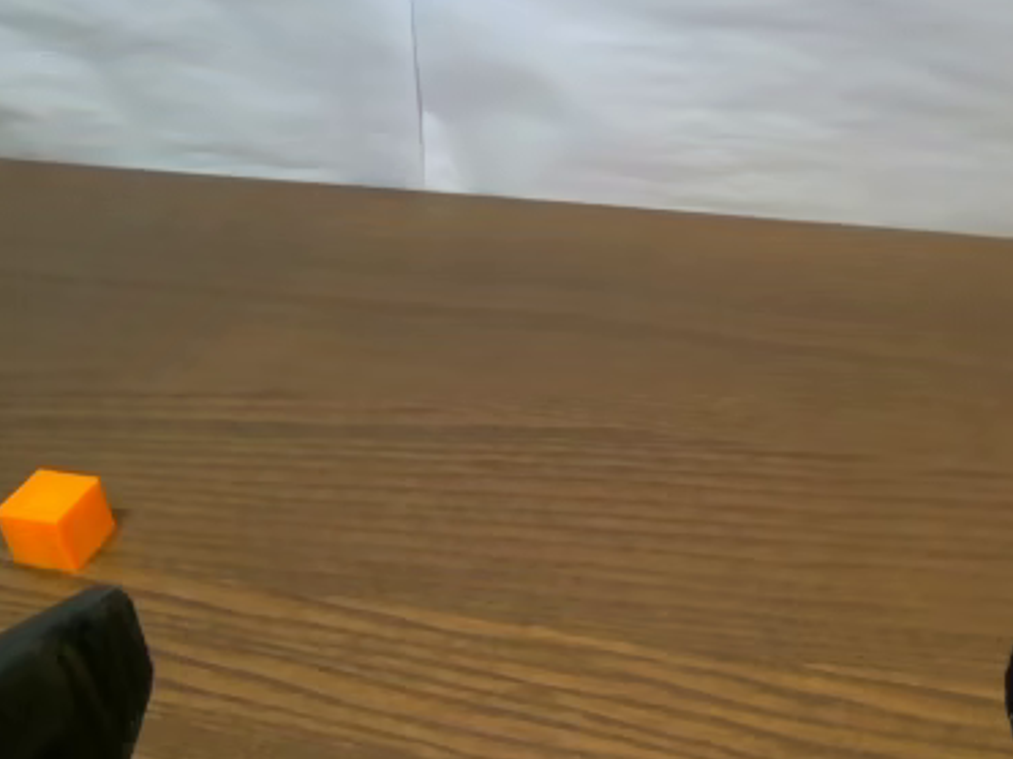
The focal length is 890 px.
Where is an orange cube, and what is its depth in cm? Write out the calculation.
Pixel: (55, 520)
Edge pixels: (46, 570), (62, 470)
Span in pixels = sqrt((62 - 46)**2 + (570 - 470)**2) = 101 px
Physical span ~ 3.8 cm
Depth = focal length * physical span / span in pixels = 890 * 3.8 / 101 = 33.5 cm
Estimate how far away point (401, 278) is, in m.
0.548
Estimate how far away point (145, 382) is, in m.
0.450
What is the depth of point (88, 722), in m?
0.087
